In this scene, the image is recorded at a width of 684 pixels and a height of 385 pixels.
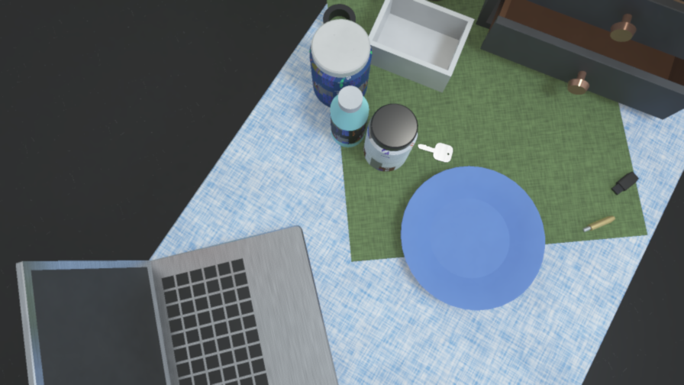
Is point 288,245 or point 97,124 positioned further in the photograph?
point 97,124

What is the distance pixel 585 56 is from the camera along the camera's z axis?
625mm

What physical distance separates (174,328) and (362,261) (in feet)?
0.87

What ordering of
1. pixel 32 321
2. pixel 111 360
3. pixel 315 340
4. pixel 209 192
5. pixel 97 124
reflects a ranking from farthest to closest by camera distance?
pixel 97 124 > pixel 209 192 > pixel 315 340 > pixel 111 360 > pixel 32 321

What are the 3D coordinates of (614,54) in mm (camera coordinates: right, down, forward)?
(407, -206, 703)

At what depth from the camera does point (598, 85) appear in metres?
0.67

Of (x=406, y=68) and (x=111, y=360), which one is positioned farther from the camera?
(x=406, y=68)

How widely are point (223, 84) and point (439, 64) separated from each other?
0.93 metres

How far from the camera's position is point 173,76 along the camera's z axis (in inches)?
57.99

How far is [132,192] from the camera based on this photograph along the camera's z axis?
1.40 meters

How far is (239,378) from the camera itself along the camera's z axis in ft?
2.00

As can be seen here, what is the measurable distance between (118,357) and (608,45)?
0.79 metres

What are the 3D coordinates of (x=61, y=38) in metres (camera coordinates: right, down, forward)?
(-0.892, -0.489, 1.495)

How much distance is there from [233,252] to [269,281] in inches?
2.53

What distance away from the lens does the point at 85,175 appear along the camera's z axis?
140.5 cm

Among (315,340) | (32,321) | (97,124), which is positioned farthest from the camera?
(97,124)

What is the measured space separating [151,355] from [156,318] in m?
0.05

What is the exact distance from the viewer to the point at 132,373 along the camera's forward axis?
0.55 meters

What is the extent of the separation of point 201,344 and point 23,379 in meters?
1.01

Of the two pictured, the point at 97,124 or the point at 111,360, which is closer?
the point at 111,360

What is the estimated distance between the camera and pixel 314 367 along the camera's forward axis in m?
0.61

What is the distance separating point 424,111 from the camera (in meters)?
0.70

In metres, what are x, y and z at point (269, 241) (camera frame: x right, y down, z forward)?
(-0.099, 0.068, 0.645)
